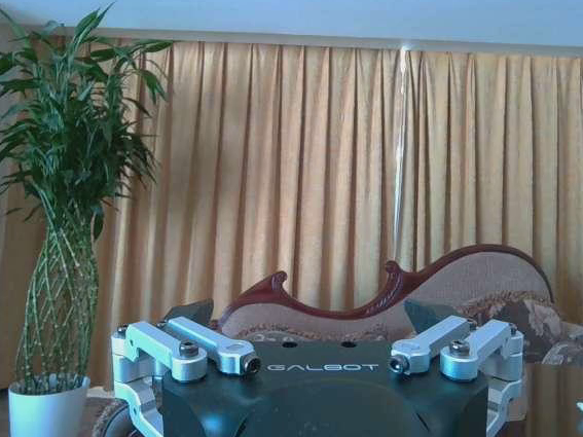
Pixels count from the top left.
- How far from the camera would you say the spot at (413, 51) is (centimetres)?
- 265.0 cm.
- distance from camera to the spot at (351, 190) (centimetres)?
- 258.0 cm.
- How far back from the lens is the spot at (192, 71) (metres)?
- 2.627 m.
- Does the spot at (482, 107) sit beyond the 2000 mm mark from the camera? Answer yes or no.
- Yes.
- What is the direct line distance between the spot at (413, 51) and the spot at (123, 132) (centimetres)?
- 189.6 cm.
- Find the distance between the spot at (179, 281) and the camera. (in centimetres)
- 256.3 cm.
